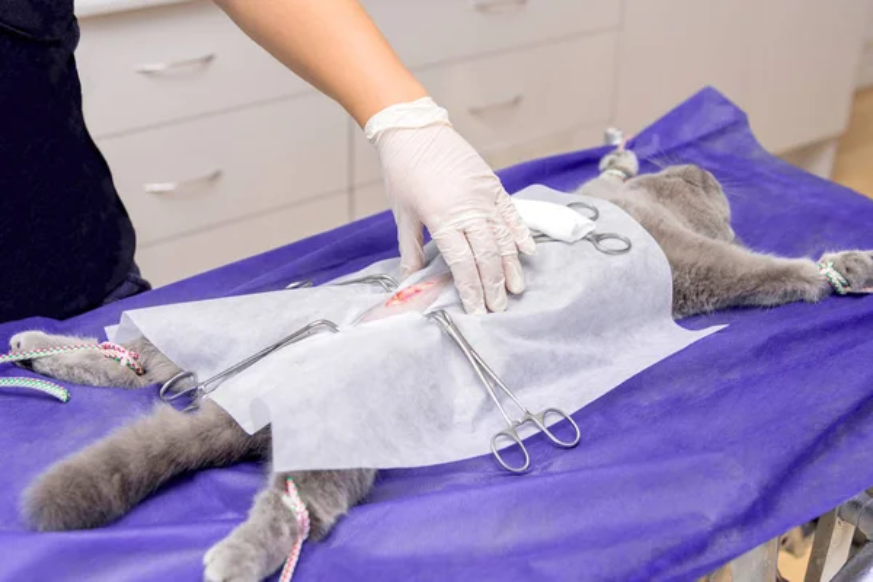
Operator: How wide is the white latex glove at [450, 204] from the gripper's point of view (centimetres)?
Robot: 9.0 centimetres.
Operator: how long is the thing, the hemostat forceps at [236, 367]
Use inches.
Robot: 5.4 inches.
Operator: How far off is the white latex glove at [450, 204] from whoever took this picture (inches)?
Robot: 47.5 inches.
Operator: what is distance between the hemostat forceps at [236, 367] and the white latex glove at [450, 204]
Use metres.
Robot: 0.216 metres.
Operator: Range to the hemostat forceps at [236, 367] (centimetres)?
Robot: 111.9 centimetres.
